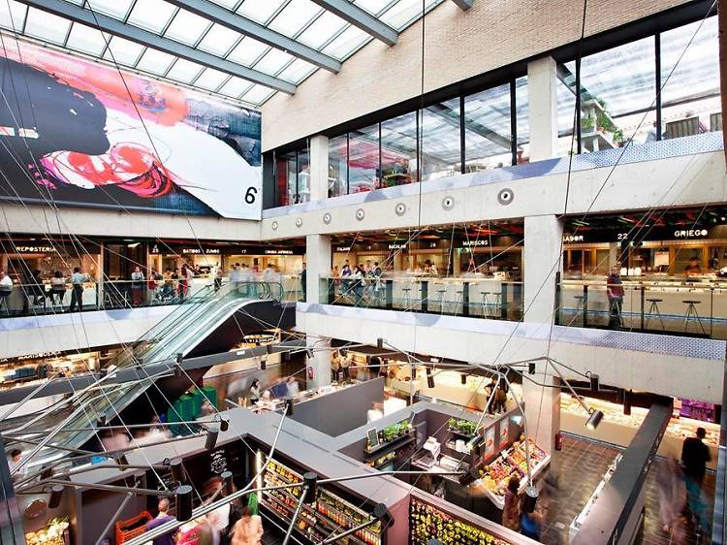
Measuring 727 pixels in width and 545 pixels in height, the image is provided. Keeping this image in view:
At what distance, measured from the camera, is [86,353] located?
15367 millimetres

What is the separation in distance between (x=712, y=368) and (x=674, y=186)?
3645 millimetres

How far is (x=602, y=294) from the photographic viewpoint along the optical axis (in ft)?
29.5

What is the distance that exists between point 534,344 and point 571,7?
8053mm

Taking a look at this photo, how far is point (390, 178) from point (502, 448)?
9.29m

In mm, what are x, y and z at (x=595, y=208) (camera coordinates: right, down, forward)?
(5298, -1449, 9258)

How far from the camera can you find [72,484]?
7.84 feet

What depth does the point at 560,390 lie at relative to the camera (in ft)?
35.3

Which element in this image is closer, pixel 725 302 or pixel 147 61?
pixel 725 302

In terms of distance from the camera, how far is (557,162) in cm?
992

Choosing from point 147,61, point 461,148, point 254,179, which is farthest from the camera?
point 254,179

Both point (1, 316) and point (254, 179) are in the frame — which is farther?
point (254, 179)

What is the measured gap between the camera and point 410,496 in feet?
19.0

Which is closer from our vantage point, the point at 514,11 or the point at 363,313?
the point at 514,11

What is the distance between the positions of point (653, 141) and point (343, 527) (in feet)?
32.0

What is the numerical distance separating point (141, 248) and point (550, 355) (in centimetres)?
1757

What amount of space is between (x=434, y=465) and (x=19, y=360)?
44.4ft

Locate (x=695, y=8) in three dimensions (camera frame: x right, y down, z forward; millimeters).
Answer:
(6771, -5387, 8273)

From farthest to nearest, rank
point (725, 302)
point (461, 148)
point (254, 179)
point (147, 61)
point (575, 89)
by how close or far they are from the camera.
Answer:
point (254, 179)
point (147, 61)
point (461, 148)
point (575, 89)
point (725, 302)

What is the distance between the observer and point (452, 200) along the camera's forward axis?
11922mm

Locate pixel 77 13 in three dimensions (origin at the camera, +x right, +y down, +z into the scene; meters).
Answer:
(-8.50, -7.70, 12.04)

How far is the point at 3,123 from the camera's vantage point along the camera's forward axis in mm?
12891

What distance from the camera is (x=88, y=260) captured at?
17.1m
